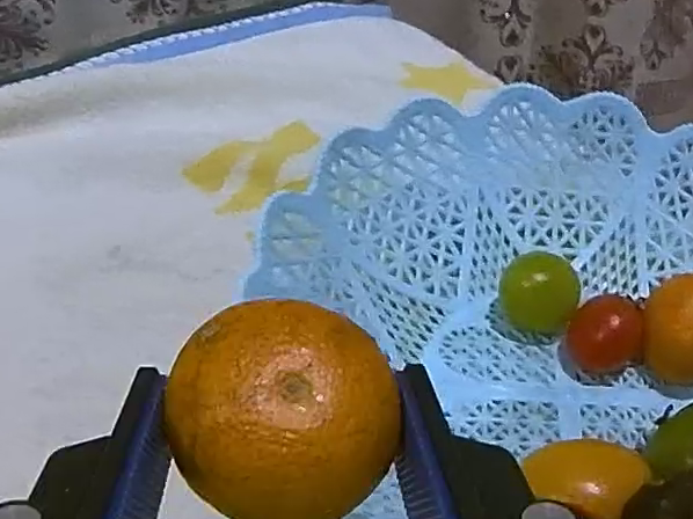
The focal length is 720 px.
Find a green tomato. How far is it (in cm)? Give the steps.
Pixel: (539, 290)
Edges: (535, 338), (544, 251)
Apparent size = sqrt((544 - 535)^2 + (338 - 251)^2) = 87 px
True size ≈ 3.0 cm
Depth = focal length * true size / apparent size = 720 * 3.0 / 87 = 24.8 cm
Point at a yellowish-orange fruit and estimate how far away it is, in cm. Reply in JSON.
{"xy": [584, 472], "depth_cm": 16.7}
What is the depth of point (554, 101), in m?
0.267
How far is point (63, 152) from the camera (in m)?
0.354
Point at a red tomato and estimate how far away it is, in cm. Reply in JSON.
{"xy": [606, 334], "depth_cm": 21.6}
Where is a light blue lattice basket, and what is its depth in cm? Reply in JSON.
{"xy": [520, 181], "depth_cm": 27.3}
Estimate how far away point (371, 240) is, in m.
0.252
